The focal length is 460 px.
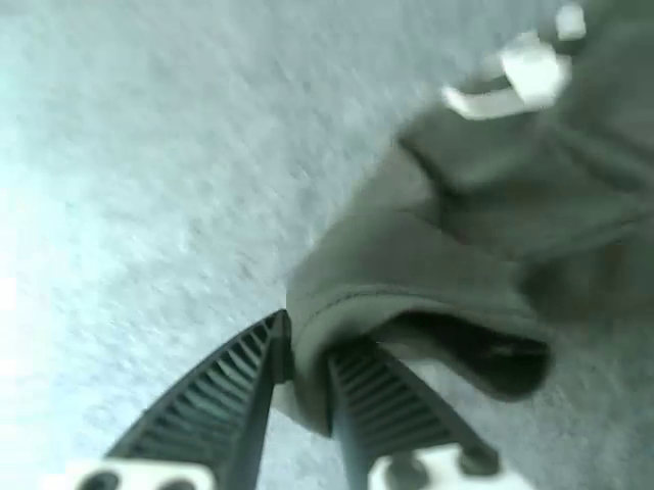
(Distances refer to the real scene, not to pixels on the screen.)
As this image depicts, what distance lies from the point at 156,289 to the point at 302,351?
19.1cm

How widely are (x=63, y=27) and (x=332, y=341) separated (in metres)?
0.336

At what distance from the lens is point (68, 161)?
0.315 metres

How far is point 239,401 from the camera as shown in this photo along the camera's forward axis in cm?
9.5

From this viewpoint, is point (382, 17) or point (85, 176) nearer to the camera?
point (382, 17)

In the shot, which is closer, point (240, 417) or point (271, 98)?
point (240, 417)

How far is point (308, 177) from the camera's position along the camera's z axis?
0.858ft

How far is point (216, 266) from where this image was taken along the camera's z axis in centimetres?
27.3

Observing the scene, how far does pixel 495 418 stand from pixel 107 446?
0.738 feet

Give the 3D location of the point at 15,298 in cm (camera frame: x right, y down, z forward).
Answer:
(-21.2, 3.6, 31.7)

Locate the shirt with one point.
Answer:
(428, 264)

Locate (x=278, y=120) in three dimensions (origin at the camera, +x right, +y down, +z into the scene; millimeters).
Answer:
(-27, -73, 270)

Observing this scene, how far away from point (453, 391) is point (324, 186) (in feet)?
0.414

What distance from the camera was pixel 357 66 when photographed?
259 mm

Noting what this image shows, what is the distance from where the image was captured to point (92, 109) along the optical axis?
314mm

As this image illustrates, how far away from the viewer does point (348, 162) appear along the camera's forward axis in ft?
0.836

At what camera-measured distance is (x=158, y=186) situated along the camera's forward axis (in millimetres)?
292

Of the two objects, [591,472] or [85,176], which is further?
[85,176]
